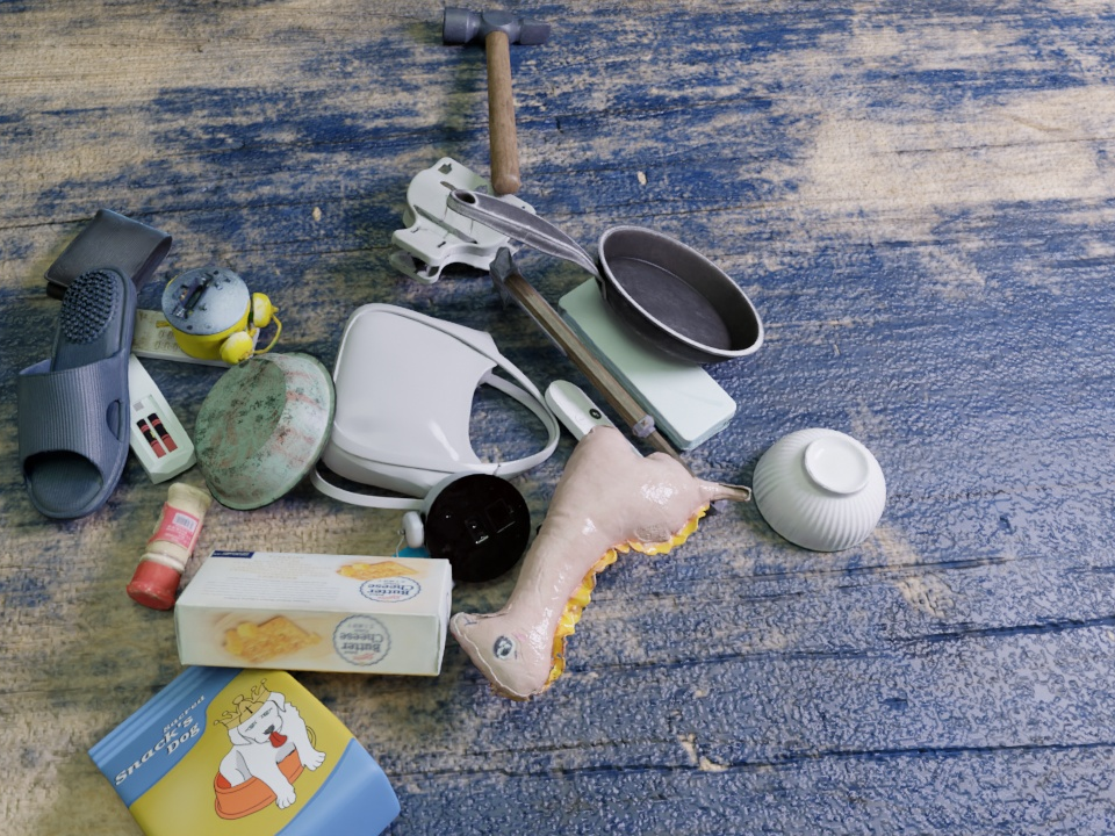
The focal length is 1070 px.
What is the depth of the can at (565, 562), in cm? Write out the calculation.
Endpoints: (592, 525), (536, 608)
Physical size: about 8.7 cm
Apparent size = sqrt((592 - 536)^2 + (608 - 525)^2) = 100 px
Depth = focal length * physical size / apparent size = 1070 * 8.7 / 100 = 93.1 cm
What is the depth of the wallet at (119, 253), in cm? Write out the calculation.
Endpoints: (57, 257), (165, 257)
Physical size: about 11.1 cm
Apparent size = 165 - 57 = 108 px
Depth = focal length * physical size / apparent size = 1070 * 11.1 / 108 = 110.0 cm
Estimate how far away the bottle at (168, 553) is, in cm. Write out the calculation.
Endpoints: (189, 484), (146, 607)
Physical size: about 11.3 cm
Apparent size = sqrt((189 - 146)^2 + (607 - 484)^2) = 130 px
Depth = focal length * physical size / apparent size = 1070 * 11.3 / 130 = 93.0 cm
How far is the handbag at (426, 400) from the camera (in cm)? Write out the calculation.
Endpoints: (330, 432), (561, 432)
Physical size: about 21.5 cm
Apparent size = 561 - 330 = 231 px
Depth = focal length * physical size / apparent size = 1070 * 21.5 / 231 = 99.6 cm
